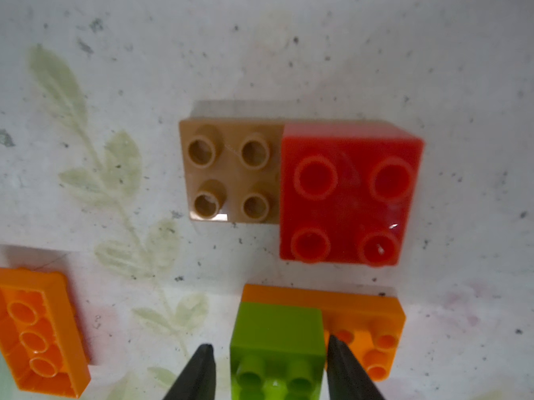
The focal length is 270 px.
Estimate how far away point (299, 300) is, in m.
0.107
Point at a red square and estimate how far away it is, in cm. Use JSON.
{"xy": [348, 165], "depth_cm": 6.0}
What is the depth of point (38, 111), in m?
0.093
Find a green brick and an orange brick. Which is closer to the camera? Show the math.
Green brick: at (279, 342), depth ≈ 9.1 cm
Orange brick: at (24, 297), depth ≈ 11.1 cm
Depths: 9.1 < 11.1
Closer: green brick
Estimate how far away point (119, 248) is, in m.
0.112
